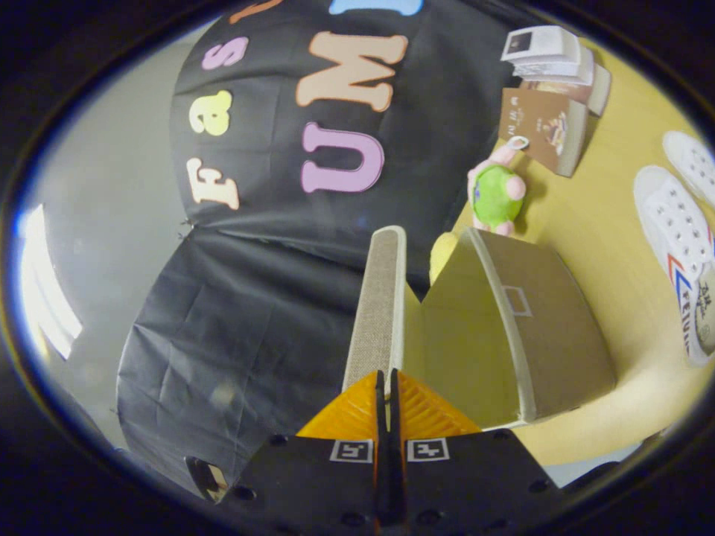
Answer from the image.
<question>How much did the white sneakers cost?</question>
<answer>I can't tell the price of the sneakers from a photo.</answer>
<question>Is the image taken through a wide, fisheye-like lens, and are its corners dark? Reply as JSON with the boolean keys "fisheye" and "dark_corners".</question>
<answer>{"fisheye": true, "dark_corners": true}</answer>
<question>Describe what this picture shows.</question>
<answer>A gripper with orange parts points at an open beige box on a yellowish table, with a green and pink toy, white sneakers and small boxes nearby, and a black cloth with colourful letters behind.</answer>
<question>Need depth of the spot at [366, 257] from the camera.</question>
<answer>1143 millimeters.</answer>
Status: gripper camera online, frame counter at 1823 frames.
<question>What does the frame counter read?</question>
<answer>The frame counter reads 1823 frames.</answer>
